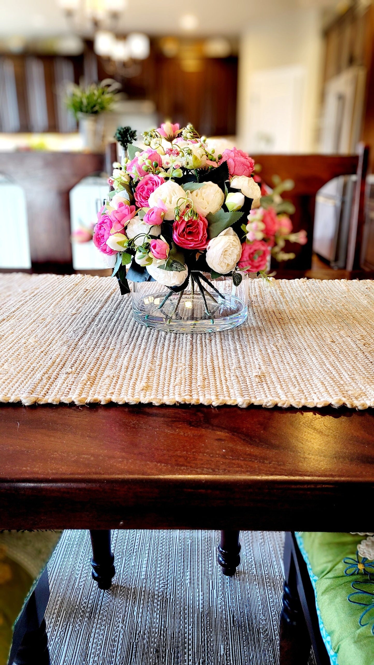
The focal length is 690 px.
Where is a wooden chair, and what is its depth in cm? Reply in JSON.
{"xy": [308, 189], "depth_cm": 220.7}
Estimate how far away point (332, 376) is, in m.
1.34
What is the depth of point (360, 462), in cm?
121.0
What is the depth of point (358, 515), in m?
1.21
